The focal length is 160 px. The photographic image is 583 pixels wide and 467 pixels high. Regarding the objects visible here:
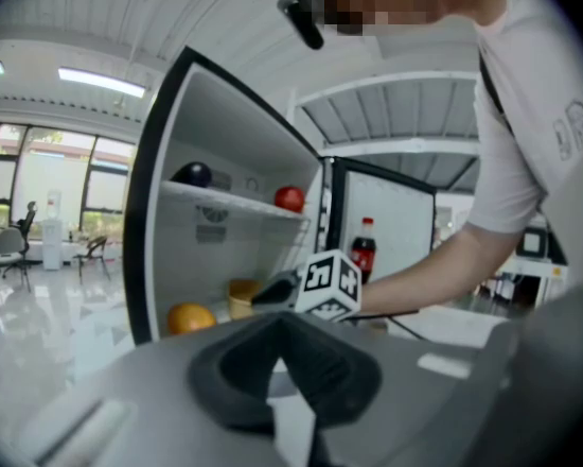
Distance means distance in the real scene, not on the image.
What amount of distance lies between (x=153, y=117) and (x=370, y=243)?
17.65 inches

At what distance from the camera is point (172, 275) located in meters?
0.31

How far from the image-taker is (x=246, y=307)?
297 mm

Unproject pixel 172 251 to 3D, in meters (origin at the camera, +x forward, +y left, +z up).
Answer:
(0.305, 0.269, -0.041)

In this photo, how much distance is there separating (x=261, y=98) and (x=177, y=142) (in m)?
0.22

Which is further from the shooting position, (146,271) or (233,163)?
(233,163)

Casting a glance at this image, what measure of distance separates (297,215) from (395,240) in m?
0.31

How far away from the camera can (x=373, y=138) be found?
3.770 ft

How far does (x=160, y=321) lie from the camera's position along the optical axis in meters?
0.28

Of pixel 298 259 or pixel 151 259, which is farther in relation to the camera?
pixel 298 259

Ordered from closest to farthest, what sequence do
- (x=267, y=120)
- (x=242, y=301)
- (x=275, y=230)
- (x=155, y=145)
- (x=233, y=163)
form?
(x=155, y=145)
(x=267, y=120)
(x=242, y=301)
(x=233, y=163)
(x=275, y=230)

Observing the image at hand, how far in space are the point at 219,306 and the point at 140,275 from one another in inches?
12.45

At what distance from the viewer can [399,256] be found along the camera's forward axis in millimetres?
440

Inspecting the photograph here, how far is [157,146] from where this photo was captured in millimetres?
116

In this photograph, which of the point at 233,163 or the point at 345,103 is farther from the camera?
the point at 345,103

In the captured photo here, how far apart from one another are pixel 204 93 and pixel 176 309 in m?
0.35

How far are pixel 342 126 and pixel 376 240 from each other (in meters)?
1.04

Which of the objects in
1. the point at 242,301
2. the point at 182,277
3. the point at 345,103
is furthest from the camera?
the point at 345,103

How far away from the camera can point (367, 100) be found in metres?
0.76

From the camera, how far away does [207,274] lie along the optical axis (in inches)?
15.27

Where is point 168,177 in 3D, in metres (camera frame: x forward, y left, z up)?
(0.281, 0.268, 0.123)

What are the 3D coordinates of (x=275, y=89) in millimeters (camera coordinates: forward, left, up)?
(1668, 176, 1888)

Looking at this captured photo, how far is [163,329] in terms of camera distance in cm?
27.9
